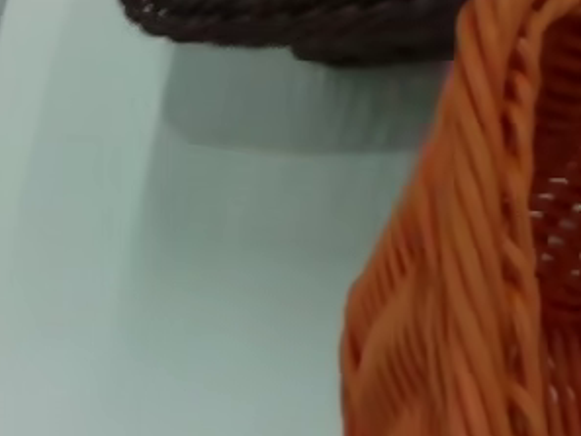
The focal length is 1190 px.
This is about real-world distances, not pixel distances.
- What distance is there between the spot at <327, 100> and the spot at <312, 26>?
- approx 0.097 metres
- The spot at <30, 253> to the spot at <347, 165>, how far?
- I get 0.145 metres.
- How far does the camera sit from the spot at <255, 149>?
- I'd say 0.445 metres.
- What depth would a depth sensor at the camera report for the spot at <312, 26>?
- About 0.342 metres from the camera.
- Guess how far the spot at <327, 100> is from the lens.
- 0.438 metres.
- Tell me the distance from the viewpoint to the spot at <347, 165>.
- Roughly 0.423 metres from the viewpoint.
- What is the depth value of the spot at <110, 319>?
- Approximately 0.448 metres.
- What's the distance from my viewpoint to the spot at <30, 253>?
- That's 0.485 metres.
